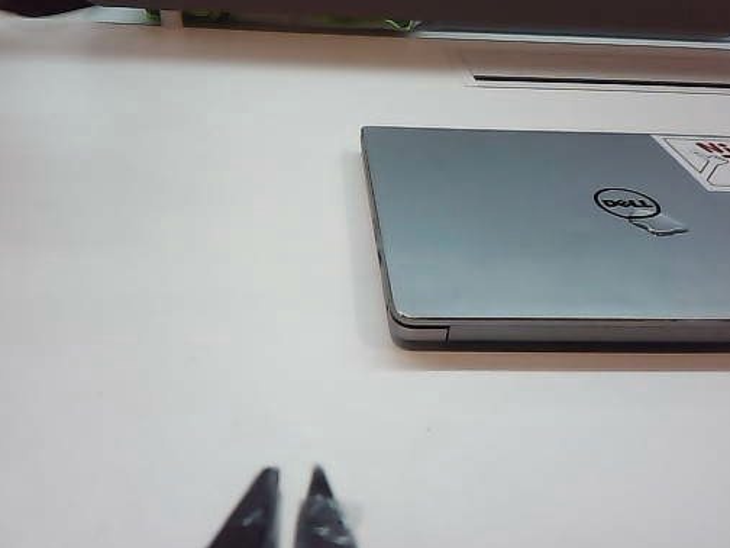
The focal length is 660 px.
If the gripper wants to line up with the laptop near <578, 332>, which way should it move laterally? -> right
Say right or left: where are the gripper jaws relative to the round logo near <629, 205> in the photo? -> left
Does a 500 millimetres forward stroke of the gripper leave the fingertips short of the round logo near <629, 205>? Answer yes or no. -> no
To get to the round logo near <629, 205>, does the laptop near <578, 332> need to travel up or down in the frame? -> up
